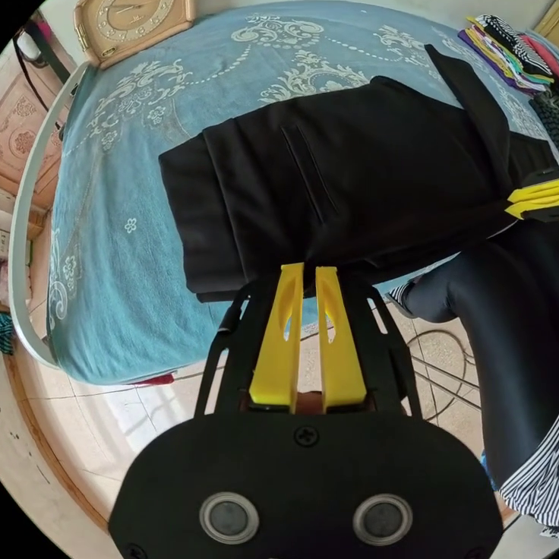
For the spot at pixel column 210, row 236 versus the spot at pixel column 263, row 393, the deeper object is the spot at pixel column 210, row 236.
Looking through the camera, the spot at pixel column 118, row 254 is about nine inches away.
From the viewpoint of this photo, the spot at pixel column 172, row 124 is ten inches away.
